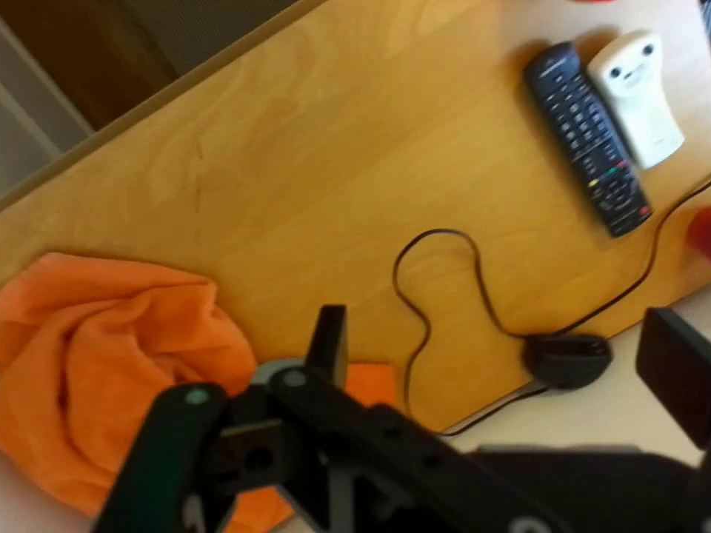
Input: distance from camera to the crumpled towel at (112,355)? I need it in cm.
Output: From where the picture was taken, the crumpled towel at (112,355) is about 49.9 cm away.
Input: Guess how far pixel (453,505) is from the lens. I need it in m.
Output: The range from the camera to pixel (453,505) is 0.072 m.
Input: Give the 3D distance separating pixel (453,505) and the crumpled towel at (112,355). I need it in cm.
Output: The crumpled towel at (112,355) lies at a distance from pixel (453,505) of about 48.7 cm.
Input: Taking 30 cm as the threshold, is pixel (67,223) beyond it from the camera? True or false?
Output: True.
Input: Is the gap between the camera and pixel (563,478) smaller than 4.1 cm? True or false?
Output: False.
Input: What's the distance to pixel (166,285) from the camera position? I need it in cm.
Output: The range from the camera to pixel (166,285) is 53.5 cm.
